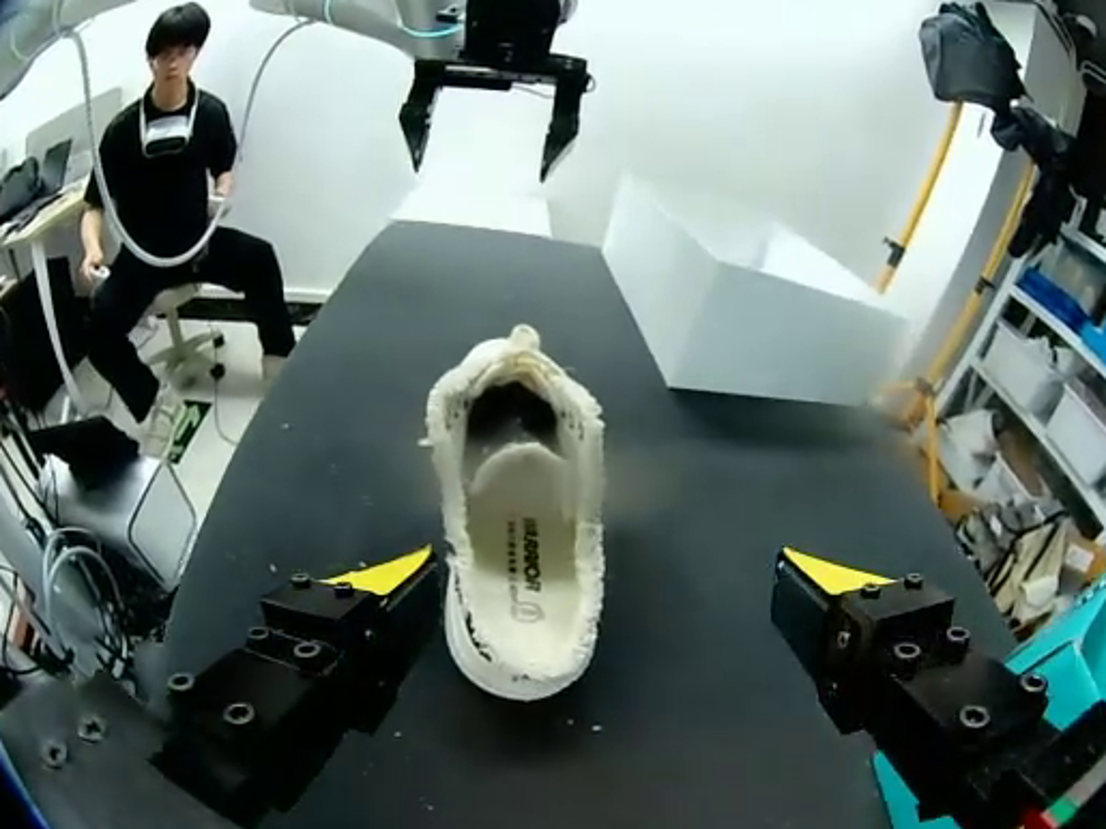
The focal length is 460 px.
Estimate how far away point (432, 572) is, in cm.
10.7
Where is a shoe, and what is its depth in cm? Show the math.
Pixel: (516, 432)
Edge pixels: (443, 513), (600, 513)
Apparent size = 600 - 443 = 157 px
True size: about 7.6 cm
Distance from the camera = focal length * true size / apparent size = 460 * 7.6 / 157 = 22.3 cm
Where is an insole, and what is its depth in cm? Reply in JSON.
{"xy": [520, 589], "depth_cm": 20.5}
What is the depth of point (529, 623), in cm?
19.1
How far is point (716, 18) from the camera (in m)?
1.109
